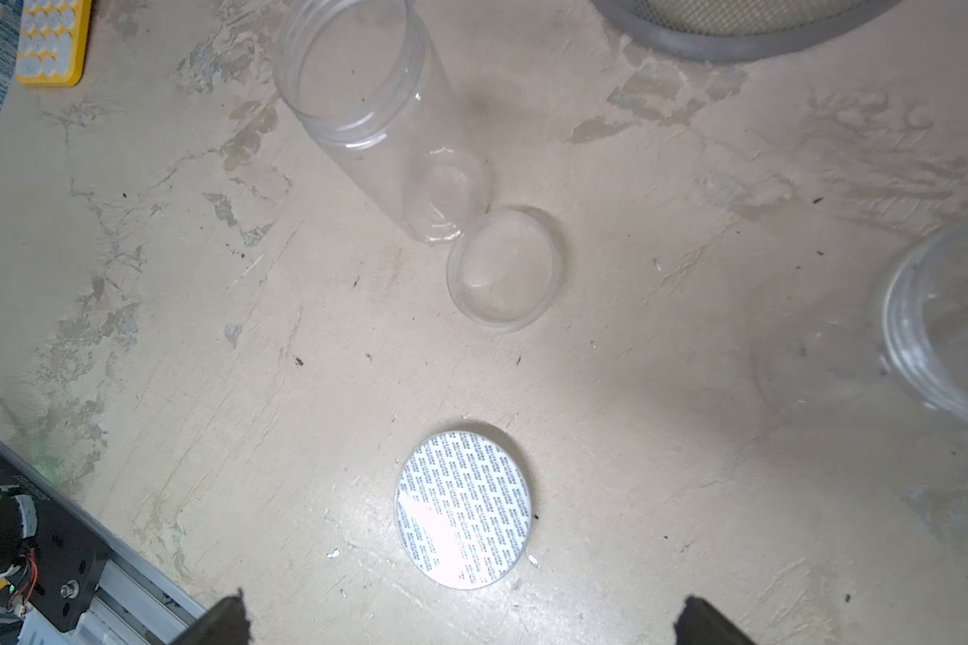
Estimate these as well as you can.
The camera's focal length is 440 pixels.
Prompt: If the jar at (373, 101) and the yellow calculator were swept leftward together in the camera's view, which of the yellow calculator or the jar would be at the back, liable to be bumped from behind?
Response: The jar.

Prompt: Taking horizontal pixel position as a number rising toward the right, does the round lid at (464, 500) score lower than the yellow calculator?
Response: No.

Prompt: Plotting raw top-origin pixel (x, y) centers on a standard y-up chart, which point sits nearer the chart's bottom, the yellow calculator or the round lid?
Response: The yellow calculator.

